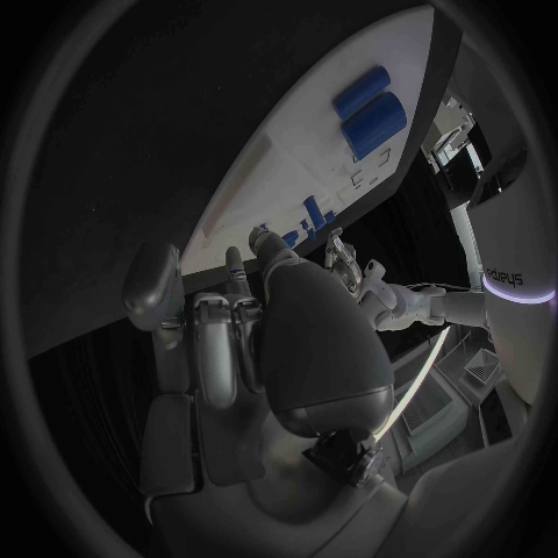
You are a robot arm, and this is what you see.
the spot at pixel (226, 145) distance from viewpoint: 0.089 metres
sensor-to-spot at pixel (291, 107) distance: 0.079 metres
the spot at pixel (216, 177) range from camera: 0.109 metres
estimated depth of the spot at pixel (220, 214): 0.127 metres
the spot at pixel (291, 215) distance from viewpoint: 0.225 metres
the spot at pixel (265, 193) distance to camera: 0.137 metres
the spot at pixel (187, 223) depth (from camera): 0.134 metres
